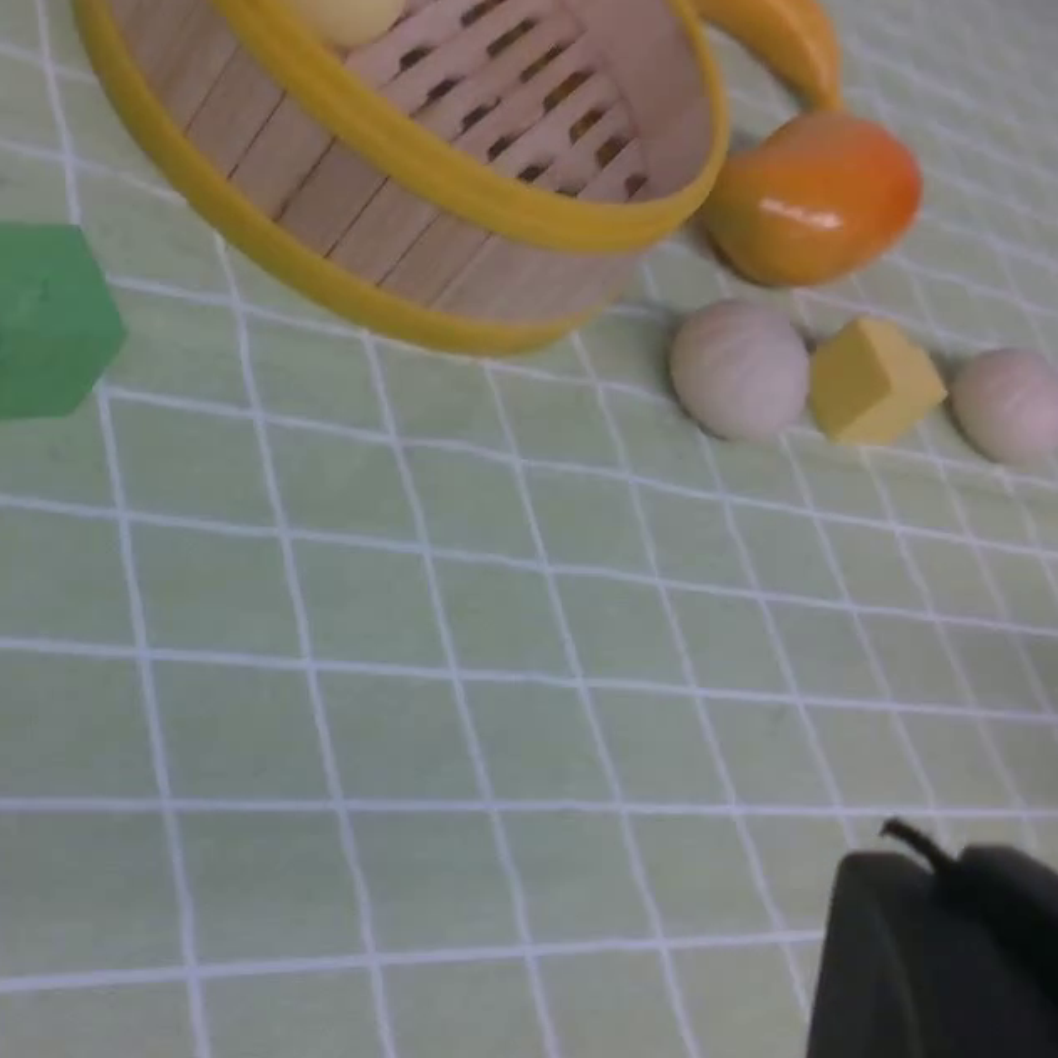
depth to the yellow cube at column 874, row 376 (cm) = 58
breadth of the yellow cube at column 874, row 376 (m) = 0.05
